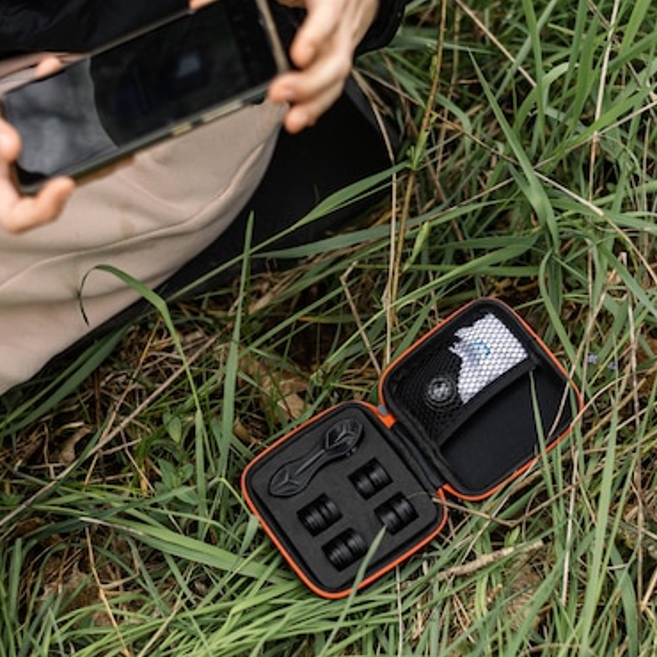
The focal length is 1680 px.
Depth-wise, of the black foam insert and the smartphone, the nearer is the smartphone.
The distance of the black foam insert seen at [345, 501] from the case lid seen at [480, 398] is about 0.103 m.
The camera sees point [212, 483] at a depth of 1.013 m.
